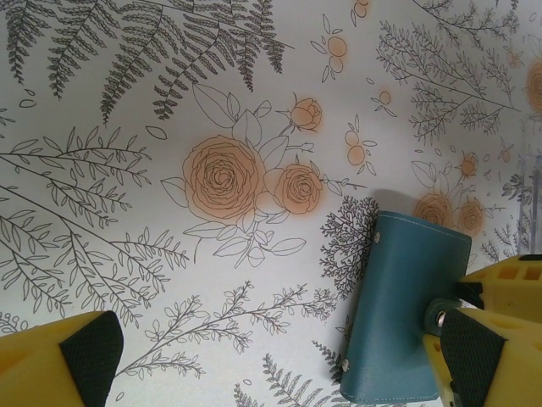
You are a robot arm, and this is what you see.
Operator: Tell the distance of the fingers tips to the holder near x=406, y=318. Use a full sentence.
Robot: Distance from the claw tips to the holder near x=406, y=318 is estimated at 4.8 in.
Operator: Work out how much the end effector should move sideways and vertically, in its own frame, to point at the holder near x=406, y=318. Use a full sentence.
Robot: To line the gripper up with the holder near x=406, y=318 in its own frame, it should move 2.9 in to the right and 2.7 in down.
